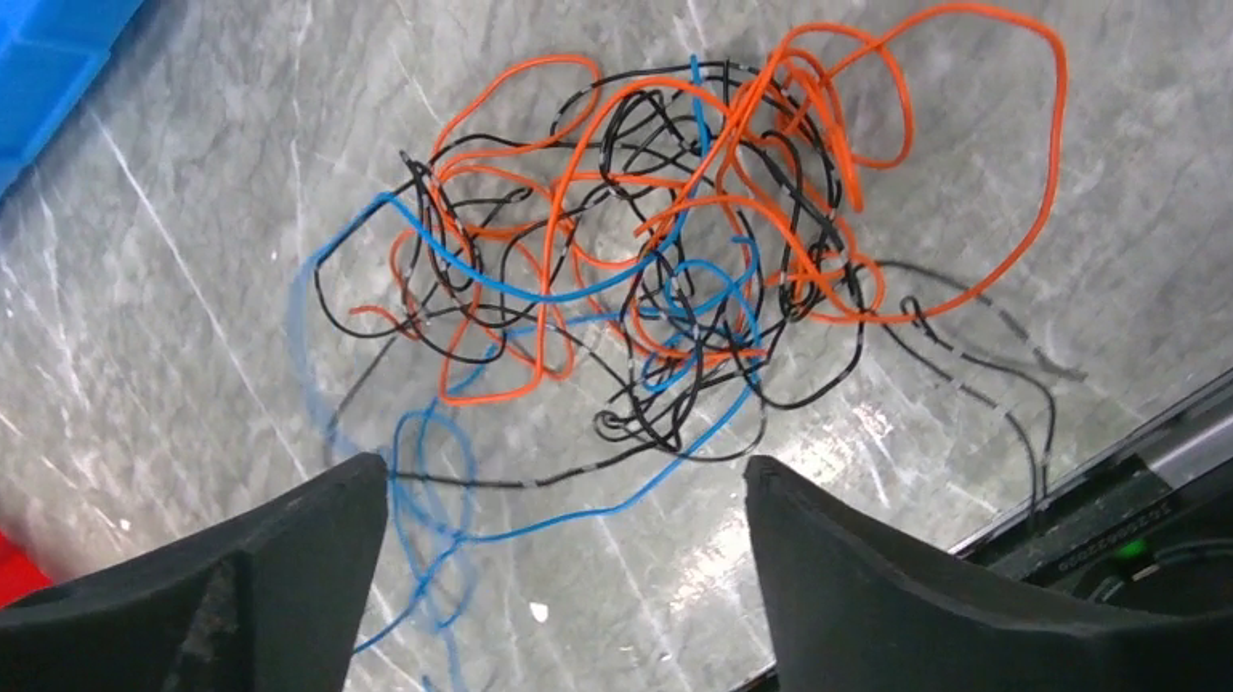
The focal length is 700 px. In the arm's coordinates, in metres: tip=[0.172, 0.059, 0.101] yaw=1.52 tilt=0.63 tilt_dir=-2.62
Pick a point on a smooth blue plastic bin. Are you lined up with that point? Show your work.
Smooth blue plastic bin: at (2, 60)
Where the gripper would land if lowered straight down: (677, 345)
Gap right in the image ≈ -0.212 m
Gap up in the image ≈ 0.089 m
Image right, in the arm's axes = (cos(yaw), sin(yaw)) = (cos(1.52), sin(1.52)) = (0.051, 0.999)
Image up, in the arm's axes = (-sin(yaw), cos(yaw)) = (-0.999, 0.051)
Move = gap right · image right + gap up · image up = -0.212 · (0.051, 0.999) + 0.089 · (-0.999, 0.051) = (-0.100, -0.207) m
New position = tip + move = (0.172, 0.059) + (-0.100, -0.207) = (0.072, -0.148) m
Length of the move = √((-0.100)² + (-0.207)²) = 0.230 m
Lined up (within 0.02 m)? 0.230 ≥ 0.02, so no
